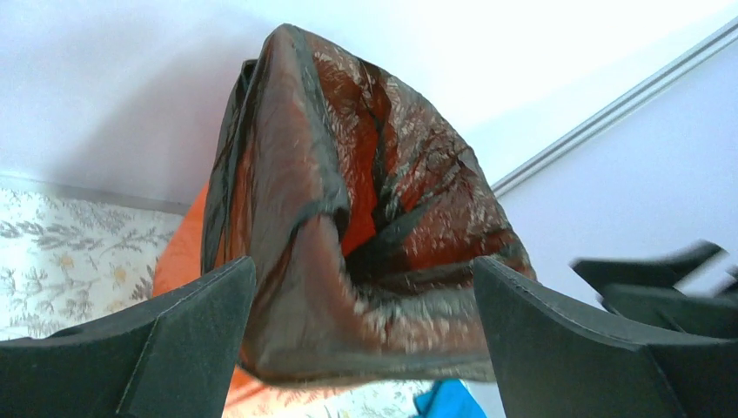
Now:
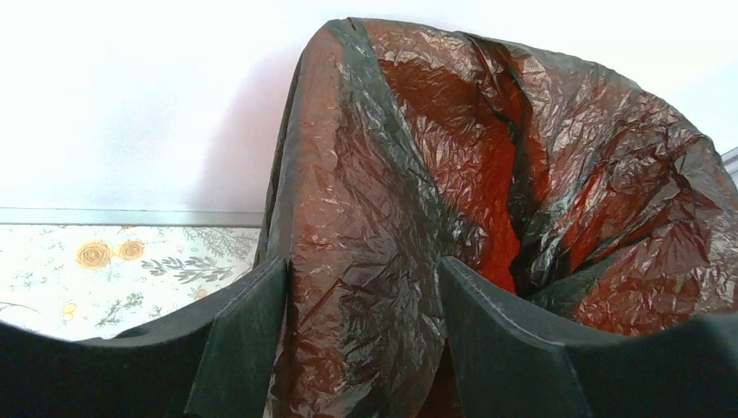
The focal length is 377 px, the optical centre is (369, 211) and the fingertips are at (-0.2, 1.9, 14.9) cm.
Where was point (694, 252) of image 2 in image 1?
[467, 196]
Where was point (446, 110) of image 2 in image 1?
[340, 100]
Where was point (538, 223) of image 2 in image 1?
[390, 179]
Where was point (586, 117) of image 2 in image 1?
[415, 121]
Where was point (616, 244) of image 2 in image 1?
[431, 194]
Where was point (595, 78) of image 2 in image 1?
[420, 101]
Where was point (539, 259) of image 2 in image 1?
[390, 203]
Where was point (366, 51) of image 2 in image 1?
[307, 49]
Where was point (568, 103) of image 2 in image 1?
[407, 110]
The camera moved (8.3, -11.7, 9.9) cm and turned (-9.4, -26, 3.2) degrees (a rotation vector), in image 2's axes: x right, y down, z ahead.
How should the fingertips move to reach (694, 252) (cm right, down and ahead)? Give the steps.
In image 1: (467, 196)
Lens distortion: small
With the camera's turn undone = (467, 196) rotated by (9.4, 26, -3.2) degrees = (695, 106)
Parallax in y = 106 - 252 = -146 px
Pixels from centre = 106 - 211 = -105 px
Depth = (focal length · move down - pixels from centre · move ahead) / parallax = (377 · (-11.7) - (-105) · 9.9) / (-146) = (-4410.9 - (-1039.5)) / (-146) = -3371.4 / (-146) = 23.1 cm
Right of the camera ≈ 20.3 cm
Down from the camera ≈ 2.6 cm
Offset = (right, down, depth) - fingertips = (20.3, 2.6, 23.1) - (-0.2, 1.9, 14.9) = (20.5, 0.7, 8.2) cm
Would closing now pinch that exact spot? no
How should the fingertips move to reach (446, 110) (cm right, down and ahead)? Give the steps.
In image 1: (340, 100)
Lens distortion: small
With the camera's turn undone = (340, 100) rotated by (9.4, 26, -3.2) degrees = (513, 14)
Parallax in y = 14 - 110 = -96 px
Pixels from centre = 14 - 211 = -197 px
Depth = (focal length · move down - pixels from centre · move ahead) / parallax = (377 · (-11.7) - (-197) · 9.9) / (-96) = (-4410.9 - (-1950.3)) / (-96) = -2460.6 / (-96) = 25.6 cm
Right of the camera = (x - centre x) · depth / focal length = (446 - 369) · 25.6 / 377 = 5.2 cm
Down from the camera = (y - centre y) · depth / focal length = (110 - 211) · 25.6 / 377 = -6.9 cm
Offset = (right, down, depth) - fingertips = (5.2, -6.9, 25.6) - (-0.2, 1.9, 14.9) = (5.4, -8.8, 10.7) cm
Would closing now pinch that exact spot? no
